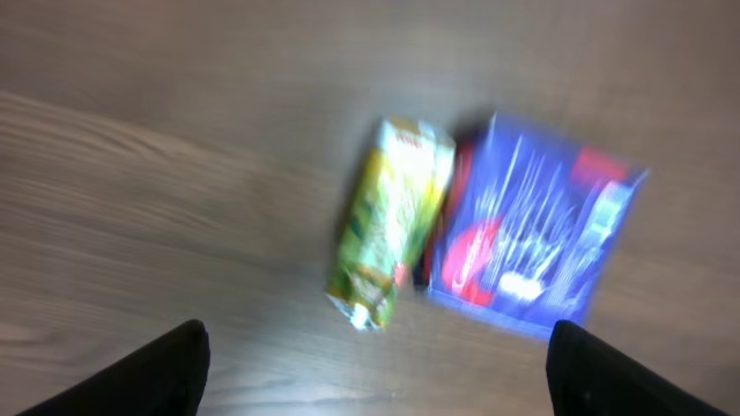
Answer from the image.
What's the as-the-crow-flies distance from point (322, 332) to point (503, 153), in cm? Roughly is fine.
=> 19
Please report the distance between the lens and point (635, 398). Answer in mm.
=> 62
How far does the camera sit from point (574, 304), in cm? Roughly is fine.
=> 24
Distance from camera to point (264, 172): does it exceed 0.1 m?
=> yes
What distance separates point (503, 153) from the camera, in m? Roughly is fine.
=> 0.23
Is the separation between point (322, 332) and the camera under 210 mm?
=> no
